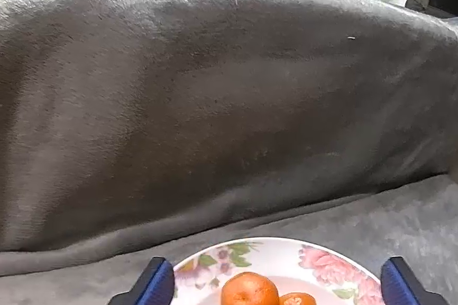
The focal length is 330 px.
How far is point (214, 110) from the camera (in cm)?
20.2
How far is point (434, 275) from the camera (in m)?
0.267
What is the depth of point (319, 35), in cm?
20.8
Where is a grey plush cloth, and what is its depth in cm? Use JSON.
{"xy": [71, 105], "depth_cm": 15.4}
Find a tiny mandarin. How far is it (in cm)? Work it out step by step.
Pixel: (250, 297)
Opposite edges: (220, 301), (278, 301)
Span in the image = 278 - 220 = 58 px
True span ≈ 3.6 cm
Depth = focal length × true span / span in the image = 330 × 3.6 / 58 = 20.5 cm
